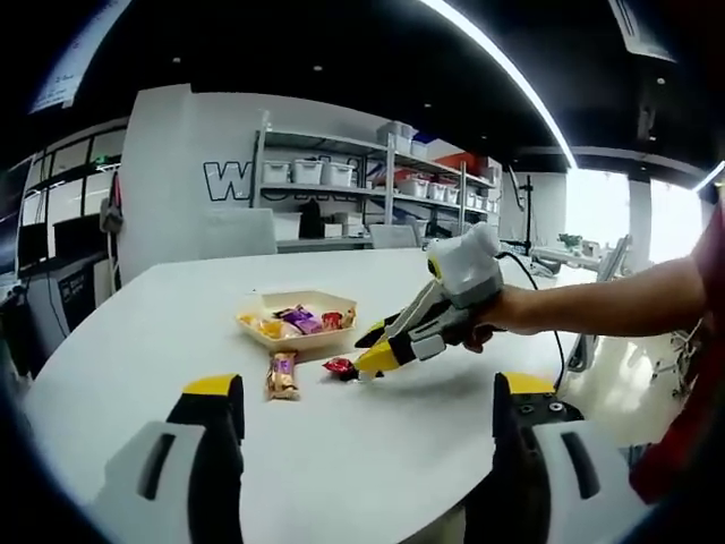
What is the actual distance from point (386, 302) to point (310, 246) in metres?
2.203

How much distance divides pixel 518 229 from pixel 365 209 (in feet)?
11.902

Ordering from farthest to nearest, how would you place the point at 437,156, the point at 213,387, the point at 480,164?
the point at 480,164
the point at 437,156
the point at 213,387

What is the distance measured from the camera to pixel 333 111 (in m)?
2.738

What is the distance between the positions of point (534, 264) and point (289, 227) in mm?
2281

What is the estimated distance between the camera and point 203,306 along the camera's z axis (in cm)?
43.7

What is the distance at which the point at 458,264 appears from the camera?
0.742 feet

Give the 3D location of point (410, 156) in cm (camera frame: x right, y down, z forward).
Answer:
(58.6, -154.9, 292.3)

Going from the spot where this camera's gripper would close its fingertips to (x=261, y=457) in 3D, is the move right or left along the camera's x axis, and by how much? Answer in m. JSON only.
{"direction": "left", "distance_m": 0.086}

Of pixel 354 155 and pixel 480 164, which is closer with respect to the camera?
pixel 354 155

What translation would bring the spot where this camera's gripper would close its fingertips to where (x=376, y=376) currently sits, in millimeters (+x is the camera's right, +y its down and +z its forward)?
(14, 77, 147)

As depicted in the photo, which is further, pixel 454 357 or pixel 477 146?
pixel 477 146

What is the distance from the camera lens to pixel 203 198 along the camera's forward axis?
210.5 cm

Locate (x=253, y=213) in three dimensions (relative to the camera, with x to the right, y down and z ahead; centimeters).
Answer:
(-65.9, -33.8, 124.5)

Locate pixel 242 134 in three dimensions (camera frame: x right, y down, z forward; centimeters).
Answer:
(-146.6, -162.7, 220.5)

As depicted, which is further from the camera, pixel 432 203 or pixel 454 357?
pixel 432 203

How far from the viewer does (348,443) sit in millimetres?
171

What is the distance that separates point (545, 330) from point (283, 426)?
29.8 centimetres

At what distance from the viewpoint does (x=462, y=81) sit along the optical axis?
2.237 meters

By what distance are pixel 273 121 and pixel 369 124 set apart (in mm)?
1461

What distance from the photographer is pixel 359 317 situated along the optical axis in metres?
0.454

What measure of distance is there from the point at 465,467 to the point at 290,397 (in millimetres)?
188

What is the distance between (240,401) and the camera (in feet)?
0.291

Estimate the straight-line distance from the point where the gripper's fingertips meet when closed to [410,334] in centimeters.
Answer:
12.6

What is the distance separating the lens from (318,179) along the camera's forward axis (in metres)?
2.241

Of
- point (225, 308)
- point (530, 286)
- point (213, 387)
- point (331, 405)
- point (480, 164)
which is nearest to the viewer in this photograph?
point (213, 387)

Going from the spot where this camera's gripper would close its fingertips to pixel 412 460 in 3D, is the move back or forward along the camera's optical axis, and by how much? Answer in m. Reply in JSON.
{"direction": "forward", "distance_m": 0.027}
